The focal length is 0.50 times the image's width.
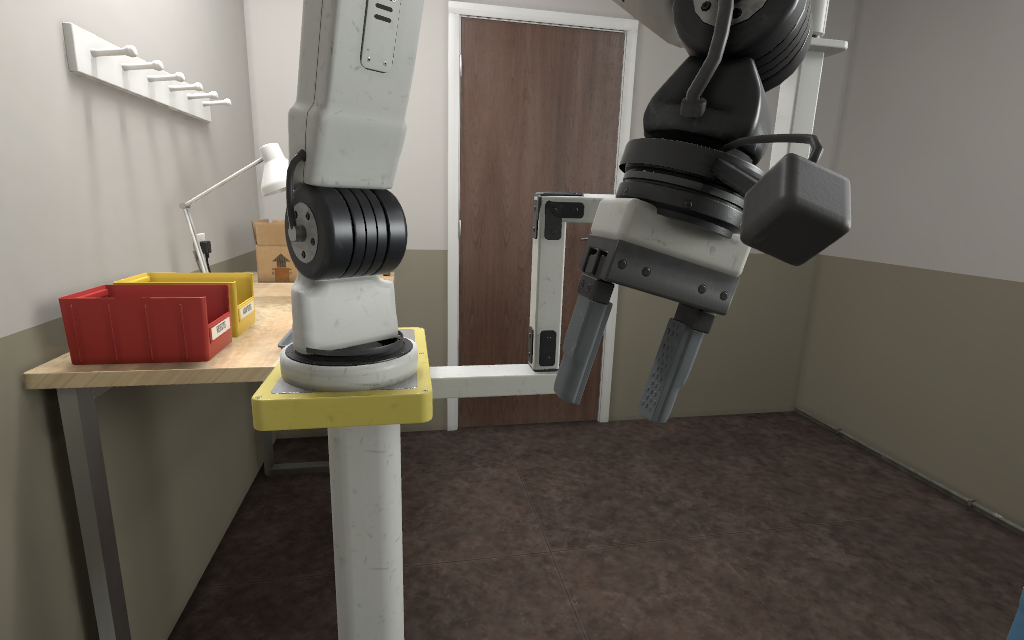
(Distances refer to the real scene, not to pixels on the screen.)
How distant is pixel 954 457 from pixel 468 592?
2.14 meters

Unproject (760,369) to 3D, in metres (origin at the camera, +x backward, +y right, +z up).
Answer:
(-3.082, 1.456, -0.290)

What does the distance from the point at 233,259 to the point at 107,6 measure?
973mm

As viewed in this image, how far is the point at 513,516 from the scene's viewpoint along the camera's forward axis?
2041 mm

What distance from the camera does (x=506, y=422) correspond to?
112.20 inches

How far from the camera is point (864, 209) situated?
8.813 ft

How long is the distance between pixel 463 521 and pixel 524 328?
3.512 ft

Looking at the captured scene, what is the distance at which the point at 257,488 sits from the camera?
2181 mm

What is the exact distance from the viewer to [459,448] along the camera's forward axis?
2.58m

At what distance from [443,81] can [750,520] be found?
2.28 meters

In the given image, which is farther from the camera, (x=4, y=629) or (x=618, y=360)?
(x=618, y=360)

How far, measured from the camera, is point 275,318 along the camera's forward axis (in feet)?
4.46

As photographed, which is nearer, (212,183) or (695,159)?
(695,159)

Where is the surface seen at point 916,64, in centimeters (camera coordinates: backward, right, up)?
(-240.2, 184.8, 116.7)

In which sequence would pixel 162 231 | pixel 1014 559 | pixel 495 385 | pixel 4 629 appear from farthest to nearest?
pixel 1014 559, pixel 162 231, pixel 4 629, pixel 495 385

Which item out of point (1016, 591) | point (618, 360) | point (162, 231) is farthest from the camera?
point (618, 360)

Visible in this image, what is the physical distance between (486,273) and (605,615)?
1.60m

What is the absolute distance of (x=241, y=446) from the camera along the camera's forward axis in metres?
2.09

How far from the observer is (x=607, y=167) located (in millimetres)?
2644

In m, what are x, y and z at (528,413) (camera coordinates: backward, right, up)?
(-2.863, 0.090, -0.509)

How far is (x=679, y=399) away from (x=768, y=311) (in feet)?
2.34

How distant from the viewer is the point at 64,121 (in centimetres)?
103.4

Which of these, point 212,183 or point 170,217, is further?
point 212,183
